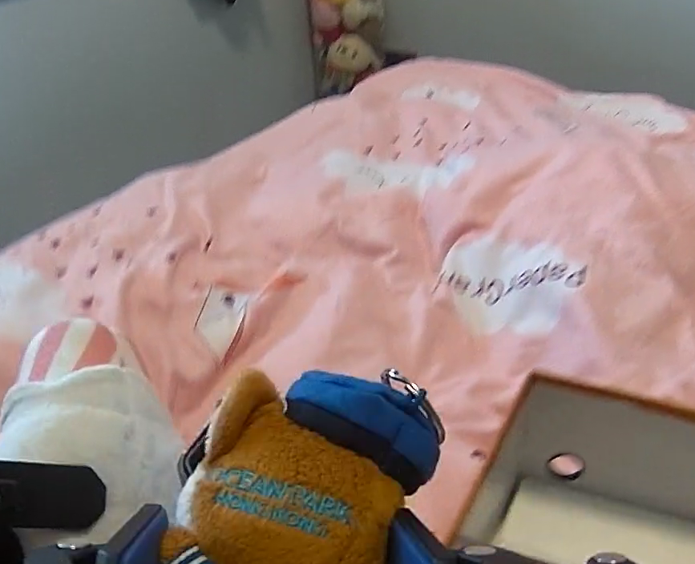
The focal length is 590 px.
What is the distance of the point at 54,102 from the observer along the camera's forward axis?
1.390 m

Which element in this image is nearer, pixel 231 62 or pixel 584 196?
pixel 584 196

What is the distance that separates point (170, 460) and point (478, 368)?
0.373 m

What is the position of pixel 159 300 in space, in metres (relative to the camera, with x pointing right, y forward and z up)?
(-0.165, 0.513, -0.014)

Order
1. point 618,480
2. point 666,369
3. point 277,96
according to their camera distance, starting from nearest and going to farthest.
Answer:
point 618,480 < point 666,369 < point 277,96

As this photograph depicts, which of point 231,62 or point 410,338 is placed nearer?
point 410,338

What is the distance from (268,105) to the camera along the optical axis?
210.1 cm

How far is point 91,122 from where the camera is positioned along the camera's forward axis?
4.937 feet

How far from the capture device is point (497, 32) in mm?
1961

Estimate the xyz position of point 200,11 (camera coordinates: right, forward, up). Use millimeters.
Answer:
(-433, 1736, 873)

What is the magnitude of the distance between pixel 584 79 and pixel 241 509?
81.69 inches

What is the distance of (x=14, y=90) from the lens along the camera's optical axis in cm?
128.7

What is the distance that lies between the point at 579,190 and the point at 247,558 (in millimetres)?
575

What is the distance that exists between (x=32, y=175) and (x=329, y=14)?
122.8cm

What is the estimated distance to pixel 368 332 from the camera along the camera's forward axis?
51.9 centimetres

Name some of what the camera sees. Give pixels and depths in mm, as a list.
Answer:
- brown bear [289,520]: 123 mm
- pink bedspread [570,199]: 596 mm

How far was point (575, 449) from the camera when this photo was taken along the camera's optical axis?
34.3 centimetres

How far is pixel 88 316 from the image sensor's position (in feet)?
1.524
